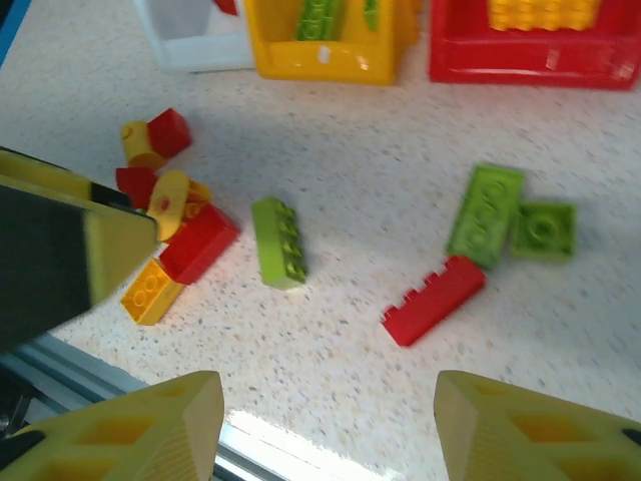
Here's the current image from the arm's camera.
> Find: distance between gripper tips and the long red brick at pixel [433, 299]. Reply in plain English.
About 14.9 centimeters straight-line.
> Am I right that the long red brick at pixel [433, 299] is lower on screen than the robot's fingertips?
No.
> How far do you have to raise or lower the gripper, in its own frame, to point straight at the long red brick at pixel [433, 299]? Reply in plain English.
The gripper should go 5.7 centimeters down.
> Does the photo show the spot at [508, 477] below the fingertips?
Yes.
